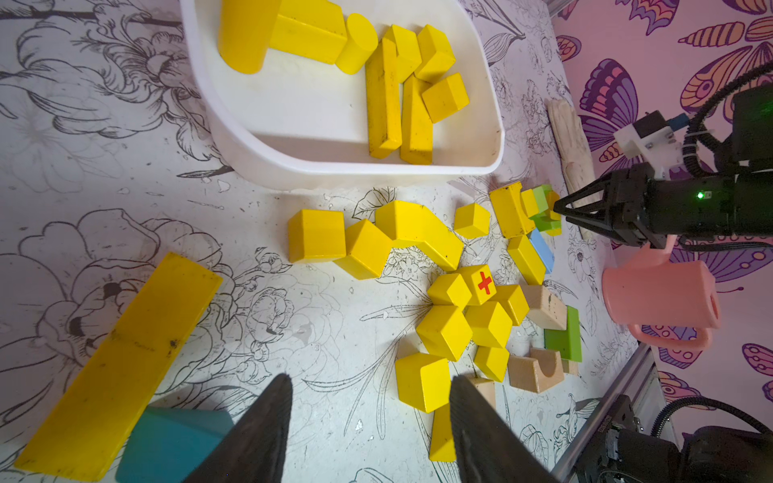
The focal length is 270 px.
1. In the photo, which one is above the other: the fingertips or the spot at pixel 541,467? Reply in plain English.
The fingertips appear above the spot at pixel 541,467 in the photo.
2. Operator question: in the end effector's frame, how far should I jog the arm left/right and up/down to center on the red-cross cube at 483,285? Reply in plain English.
Move 0.103 m right and 0.064 m down.
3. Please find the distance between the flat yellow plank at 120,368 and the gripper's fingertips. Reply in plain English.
0.118 m in a straight line.
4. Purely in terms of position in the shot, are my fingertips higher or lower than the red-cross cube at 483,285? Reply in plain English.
In the shot, the fingertips appear lower than the red-cross cube at 483,285.
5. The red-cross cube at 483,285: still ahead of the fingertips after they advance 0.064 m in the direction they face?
yes
